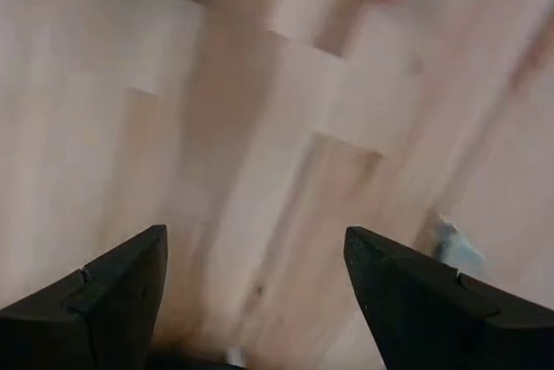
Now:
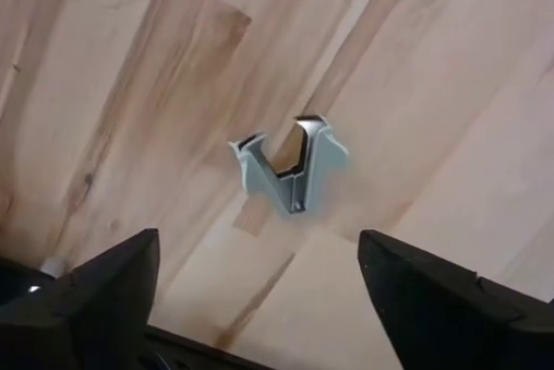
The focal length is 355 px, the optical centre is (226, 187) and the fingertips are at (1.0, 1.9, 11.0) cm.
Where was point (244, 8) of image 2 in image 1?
[376, 149]
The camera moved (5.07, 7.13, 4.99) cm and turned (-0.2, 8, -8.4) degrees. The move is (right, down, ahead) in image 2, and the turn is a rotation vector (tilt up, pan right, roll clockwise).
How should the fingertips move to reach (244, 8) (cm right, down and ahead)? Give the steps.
Match in image 1: (376, 149)
Lens distortion: small
With the camera's turn undone = (376, 149) rotated by (0.2, -8, 8.4) degrees = (324, 167)
Parallax in y = 167 - 8 = 159 px
Pixels from centre = 167 - 187 = -20 px
Depth = (focal length * move down - pixels from centre * move ahead) / parallax = (355 * 7.13 - (-20) * 4.99) / 159 = (2531.15 - (-99.8)) / 159 = 2630.95 / 159 = 16.5 cm
Right of the camera = (x - centre x) * depth / focal length = (244 - 226) * 16.5 / 355 = 0.8 cm
Down from the camera = (y - centre y) * depth / focal length = (8 - 187) * 16.5 / 355 = -8.3 cm
From the fingertips = (right, down, depth) - fingertips = (0.8, -8.3, 16.5) - (1.0, 1.9, 11.0) = (-0.2, -10.2, 5.5) cm
Is that point where the fingertips would close? no
